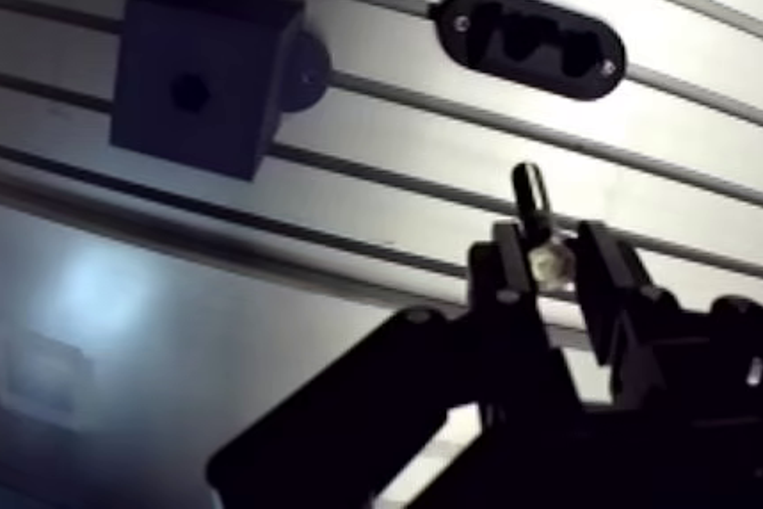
- Please say whether the black oval holder at pixel (536, 41) is narrow enough for gripper fingers that open to 7 cm. True or false?
- true
- Look at the black oval holder at pixel (536, 41): is the block at pixel (203, 73) to its left or its right in the photo?
- left
